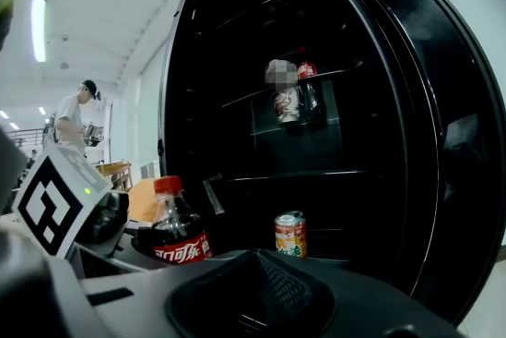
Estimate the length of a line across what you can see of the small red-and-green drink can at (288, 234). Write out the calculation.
True size ~ 6.1 cm
Endpoints: (275, 234), (306, 234)
Apparent size = 306 - 275 = 31 px
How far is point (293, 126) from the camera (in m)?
0.399
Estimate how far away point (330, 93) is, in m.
0.327
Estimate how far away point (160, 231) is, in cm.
11.0
